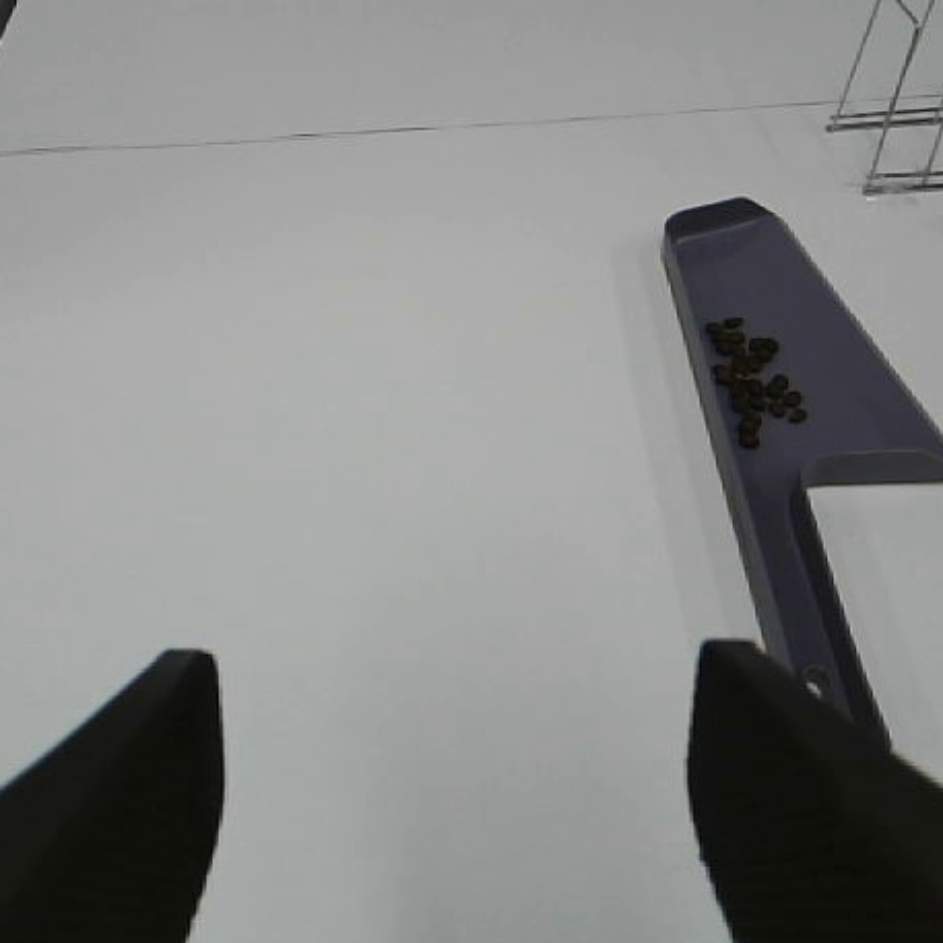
- Looking at the image, how far left or right of the fingertips is the beans at pixel (754, 378)?
- Something like 13.6 centimetres to the right.
- How far must you still advance to be level with the beans at pixel (754, 378)?
- Around 32.0 centimetres forward.
- Tell me the sideways offset of the dustpan at pixel (824, 391) relative to the end effector.
- Roughly 16.5 centimetres to the right.
- In the direction the gripper is pointing, how far off is the dustpan at pixel (824, 391)?
- Approximately 31.4 centimetres.
